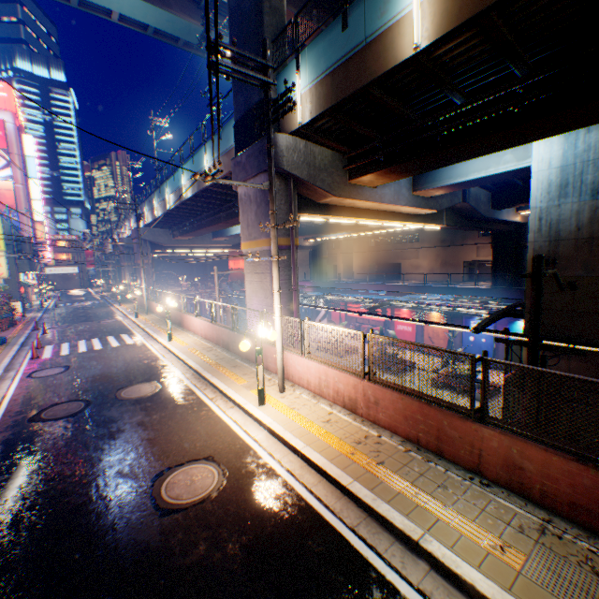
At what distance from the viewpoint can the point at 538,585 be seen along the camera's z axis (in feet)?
11.9

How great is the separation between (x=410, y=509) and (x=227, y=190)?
21367 mm

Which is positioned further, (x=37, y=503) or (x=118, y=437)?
(x=118, y=437)

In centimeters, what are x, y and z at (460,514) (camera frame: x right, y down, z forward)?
(250, 333, 464)

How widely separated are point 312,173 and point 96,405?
12.0 m

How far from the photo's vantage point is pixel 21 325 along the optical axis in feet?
76.7

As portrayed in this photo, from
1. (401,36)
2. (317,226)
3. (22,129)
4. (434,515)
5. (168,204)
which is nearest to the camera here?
(434,515)

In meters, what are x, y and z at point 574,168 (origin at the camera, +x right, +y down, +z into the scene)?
(11.12, -5.32, 12.12)

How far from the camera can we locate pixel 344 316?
40.1 m

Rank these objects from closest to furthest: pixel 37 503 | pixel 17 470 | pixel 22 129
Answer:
pixel 37 503
pixel 17 470
pixel 22 129

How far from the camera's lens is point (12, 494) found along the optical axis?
5.74 meters

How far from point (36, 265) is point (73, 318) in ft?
60.8

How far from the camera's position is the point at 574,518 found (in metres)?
4.36

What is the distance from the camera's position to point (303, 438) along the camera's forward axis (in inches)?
269

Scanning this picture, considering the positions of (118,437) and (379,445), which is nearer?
(379,445)

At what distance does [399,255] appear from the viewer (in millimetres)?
56625

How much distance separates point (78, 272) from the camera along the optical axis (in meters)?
72.6

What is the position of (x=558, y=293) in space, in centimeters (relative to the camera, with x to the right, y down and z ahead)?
(1118, -26, 1294)

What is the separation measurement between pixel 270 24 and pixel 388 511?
55.1ft

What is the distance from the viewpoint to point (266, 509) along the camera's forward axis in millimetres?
5148

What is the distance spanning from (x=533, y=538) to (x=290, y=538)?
3.46m

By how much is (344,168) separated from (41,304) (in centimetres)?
4284

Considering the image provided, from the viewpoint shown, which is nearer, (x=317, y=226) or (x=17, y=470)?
(x=17, y=470)
